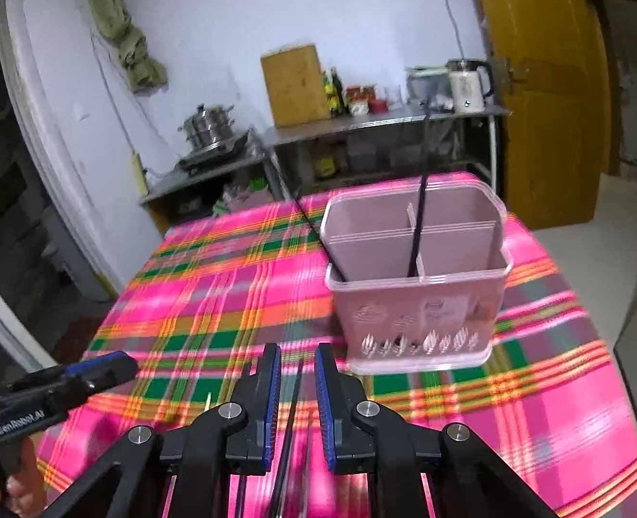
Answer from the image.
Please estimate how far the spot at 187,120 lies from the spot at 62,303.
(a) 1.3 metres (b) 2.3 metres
(b) 2.3 metres
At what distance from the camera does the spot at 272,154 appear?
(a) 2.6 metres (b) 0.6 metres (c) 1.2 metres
(c) 1.2 metres
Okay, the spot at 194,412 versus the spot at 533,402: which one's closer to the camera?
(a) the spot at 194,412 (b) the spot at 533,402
(b) the spot at 533,402
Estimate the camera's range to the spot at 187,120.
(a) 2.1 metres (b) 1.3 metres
(b) 1.3 metres
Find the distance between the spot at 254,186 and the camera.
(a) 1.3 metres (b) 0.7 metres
(a) 1.3 metres
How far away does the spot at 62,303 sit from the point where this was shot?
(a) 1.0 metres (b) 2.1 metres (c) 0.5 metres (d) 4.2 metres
(b) 2.1 metres
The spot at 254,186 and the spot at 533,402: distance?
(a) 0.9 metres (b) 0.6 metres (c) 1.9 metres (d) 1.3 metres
(d) 1.3 metres
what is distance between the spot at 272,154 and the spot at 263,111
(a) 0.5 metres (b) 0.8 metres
(a) 0.5 metres
